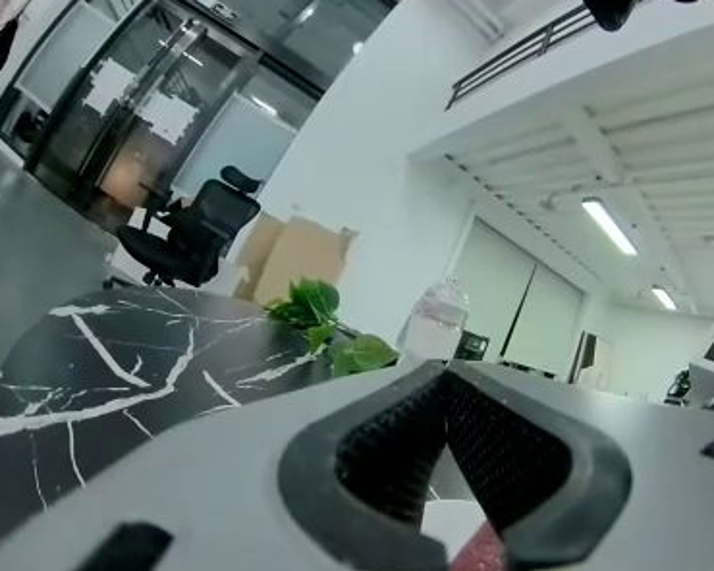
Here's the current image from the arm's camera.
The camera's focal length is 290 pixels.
[request] Need depth of the point at x=547, y=218 from the camera.
[reply] 3.52 meters
[request] How far away from the viewer does the point at x=504, y=4 sit?
[reply] 2.60 meters
[request] Measure how far the point at x=558, y=97 and the point at x=439, y=134 are from each other.
[reply] 1.42 meters
[request] Is the point at x=624, y=193 more in the foreground than the point at x=678, y=355? Yes or no?
[reply] yes
[request] Looking at this photo, is the point at x=446, y=265 farther from the camera than the point at x=558, y=97? Yes or no?
[reply] yes
[request] If you measured straight from the point at x=504, y=4 to the point at x=446, y=265 with a ruler, what would you get?
[reply] 4.00 meters
[request] How far from the camera would you say the point at x=439, y=134 is?
[reply] 2.60 meters
